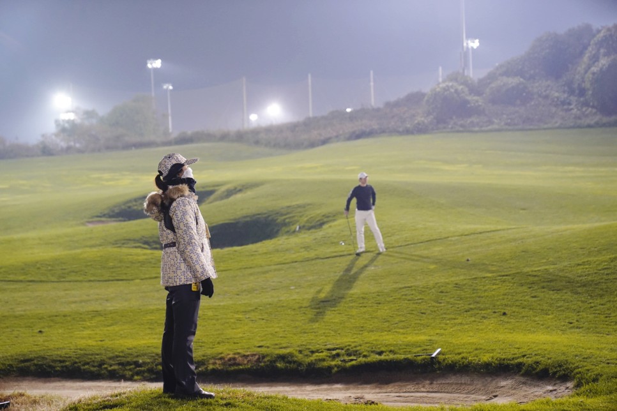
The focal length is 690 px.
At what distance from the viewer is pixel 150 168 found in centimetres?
7250

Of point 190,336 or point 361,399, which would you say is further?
point 361,399

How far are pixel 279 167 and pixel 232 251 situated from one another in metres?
34.9

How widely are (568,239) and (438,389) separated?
12.1 metres

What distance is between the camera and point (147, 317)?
1870 cm

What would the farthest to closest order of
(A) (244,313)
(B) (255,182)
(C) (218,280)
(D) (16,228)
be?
(B) (255,182) → (D) (16,228) → (C) (218,280) → (A) (244,313)

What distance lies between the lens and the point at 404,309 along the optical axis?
58.2ft

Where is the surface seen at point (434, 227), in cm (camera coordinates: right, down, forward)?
(517, 91, 2842)

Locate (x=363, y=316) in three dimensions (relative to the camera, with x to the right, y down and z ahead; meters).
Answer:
(1.37, 2.80, 17.33)

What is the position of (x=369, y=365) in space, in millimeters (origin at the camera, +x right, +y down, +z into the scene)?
(1217, 3193, 13758)

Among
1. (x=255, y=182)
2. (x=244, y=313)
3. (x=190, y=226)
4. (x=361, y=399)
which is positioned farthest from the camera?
(x=255, y=182)

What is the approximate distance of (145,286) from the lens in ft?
75.5

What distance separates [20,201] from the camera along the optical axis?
161 feet

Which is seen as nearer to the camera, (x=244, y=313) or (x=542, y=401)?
(x=542, y=401)

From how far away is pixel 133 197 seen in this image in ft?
146

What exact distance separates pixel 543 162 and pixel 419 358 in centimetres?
4699

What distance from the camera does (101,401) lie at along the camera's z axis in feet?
32.8

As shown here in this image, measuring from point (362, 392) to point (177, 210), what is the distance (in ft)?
17.7

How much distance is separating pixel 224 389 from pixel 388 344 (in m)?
4.78

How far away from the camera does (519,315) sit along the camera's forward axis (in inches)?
650

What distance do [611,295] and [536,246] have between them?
5.06 m

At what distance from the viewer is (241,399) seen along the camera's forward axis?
389 inches

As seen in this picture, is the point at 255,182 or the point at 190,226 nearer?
the point at 190,226
